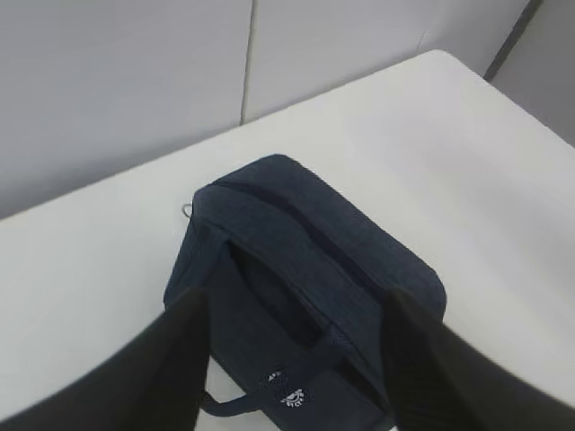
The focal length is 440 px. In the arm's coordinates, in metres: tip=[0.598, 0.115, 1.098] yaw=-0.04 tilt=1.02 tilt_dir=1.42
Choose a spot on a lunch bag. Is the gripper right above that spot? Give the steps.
Lunch bag: at (305, 260)
Where the gripper would land: below the image
Error right in the image ~ 0.037 m
Error up in the image ~ 0.107 m
Image right, in the arm's axes = (cos(yaw), sin(yaw)) = (cos(-0.04), sin(-0.04)) = (0.999, -0.040)
Image up, in the arm's axes = (-sin(yaw), cos(yaw)) = (0.040, 0.999)
Move = error right * image right + error up * image up = 0.037 * (0.999, -0.040) + 0.107 * (0.040, 0.999) = (0.041, 0.105) m
Target = tip + move = (0.598, 0.115) + (0.041, 0.105) = (0.639, 0.220) m
Length of the move = sqrt(0.041**2 + 0.105**2) = 0.113 m
Lined up (within 0.02 m)? 0.113 >= 0.02, so no
